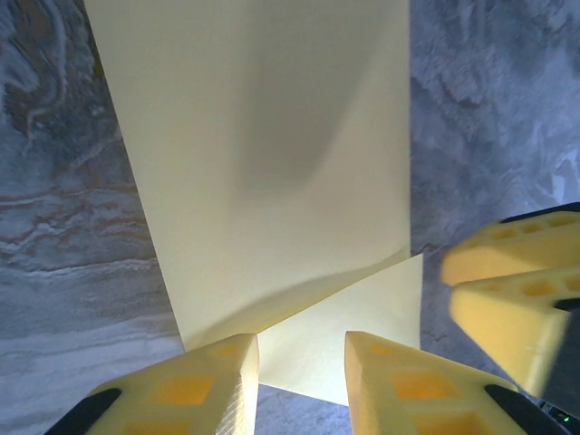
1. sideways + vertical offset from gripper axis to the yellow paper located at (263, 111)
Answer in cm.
1.1 left / 5.5 up
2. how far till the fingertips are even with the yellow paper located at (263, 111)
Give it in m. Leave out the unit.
0.042
